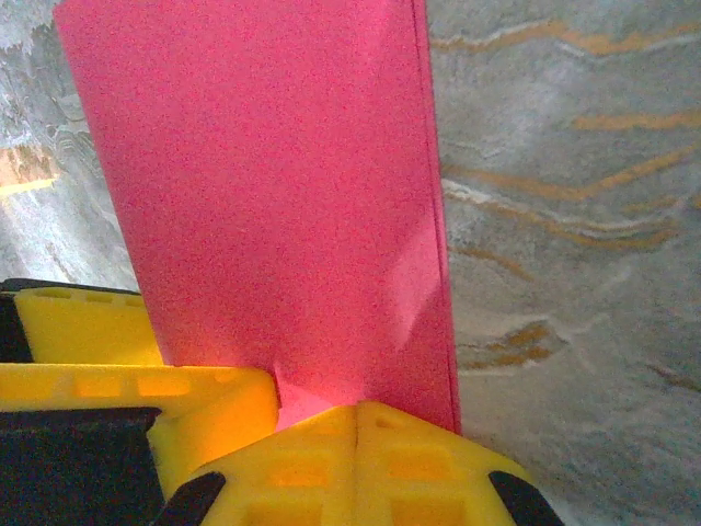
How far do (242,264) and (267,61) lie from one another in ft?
0.137

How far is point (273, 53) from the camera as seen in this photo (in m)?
0.071

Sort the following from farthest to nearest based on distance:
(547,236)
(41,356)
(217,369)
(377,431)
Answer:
(41,356) → (217,369) → (377,431) → (547,236)

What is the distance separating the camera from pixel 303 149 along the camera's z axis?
7.4 cm

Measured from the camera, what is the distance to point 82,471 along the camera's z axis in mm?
66

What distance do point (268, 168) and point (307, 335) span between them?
3.5 centimetres

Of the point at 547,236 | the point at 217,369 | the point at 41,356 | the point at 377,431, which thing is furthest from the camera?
the point at 41,356

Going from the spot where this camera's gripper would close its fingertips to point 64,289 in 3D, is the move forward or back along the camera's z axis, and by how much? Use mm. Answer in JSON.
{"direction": "forward", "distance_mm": 41}

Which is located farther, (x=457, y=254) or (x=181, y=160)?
(x=181, y=160)

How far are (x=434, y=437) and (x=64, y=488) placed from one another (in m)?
0.059

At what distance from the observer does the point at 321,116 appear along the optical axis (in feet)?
0.229

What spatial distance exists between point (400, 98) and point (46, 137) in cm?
21.7

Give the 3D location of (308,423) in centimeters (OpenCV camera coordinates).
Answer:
(-0.8, 3.0, 8.1)

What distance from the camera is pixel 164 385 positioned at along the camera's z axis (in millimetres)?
85

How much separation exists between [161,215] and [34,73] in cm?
14.4

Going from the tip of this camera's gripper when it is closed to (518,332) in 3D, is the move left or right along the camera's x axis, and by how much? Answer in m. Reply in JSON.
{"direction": "right", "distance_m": 0.024}

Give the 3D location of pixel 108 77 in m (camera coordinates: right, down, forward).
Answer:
(-0.055, -0.042, 0.096)

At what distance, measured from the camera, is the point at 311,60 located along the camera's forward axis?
0.067 metres

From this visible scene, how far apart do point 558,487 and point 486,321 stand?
2.9cm

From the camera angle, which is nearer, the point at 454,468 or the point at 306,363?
the point at 454,468

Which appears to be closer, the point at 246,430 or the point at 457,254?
the point at 457,254

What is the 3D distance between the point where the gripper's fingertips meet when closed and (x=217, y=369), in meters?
0.034

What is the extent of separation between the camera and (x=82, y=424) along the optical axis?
6.5cm

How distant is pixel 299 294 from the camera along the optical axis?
87 millimetres

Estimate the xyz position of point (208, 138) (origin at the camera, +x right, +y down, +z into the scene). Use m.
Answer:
(-0.029, -0.025, 0.087)

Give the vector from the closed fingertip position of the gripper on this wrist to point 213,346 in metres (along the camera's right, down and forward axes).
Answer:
(-0.037, -0.014, 0.018)

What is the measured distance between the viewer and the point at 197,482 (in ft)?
0.203
